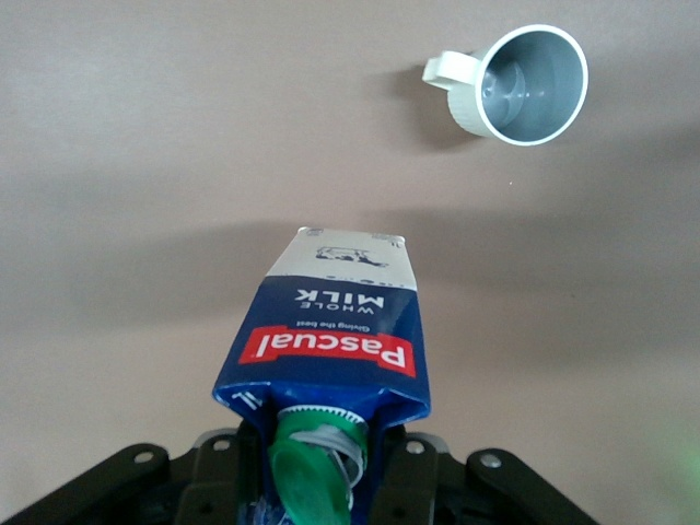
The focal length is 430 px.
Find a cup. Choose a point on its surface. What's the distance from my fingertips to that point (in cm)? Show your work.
Where the fingertips would meet: pixel (326, 427), depth ≈ 16.4 cm
Cup: pixel (516, 92), depth ≈ 39.7 cm
Forward = object depth - fingertip depth = 39.7 - 16.4 = 23.3 cm
Right of the fingertips ≈ 16.4 cm
Down from the fingertips ≈ -22.7 cm
Straight-line distance = √(forward² + right² + down²) = √(23.3² + 16.4² + (-22.7)²) = 36.4 cm
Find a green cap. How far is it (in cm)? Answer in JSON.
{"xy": [310, 481], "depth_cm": 11.4}
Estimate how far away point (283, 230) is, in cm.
43.6
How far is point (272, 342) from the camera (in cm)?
12.9
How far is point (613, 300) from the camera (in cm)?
48.2
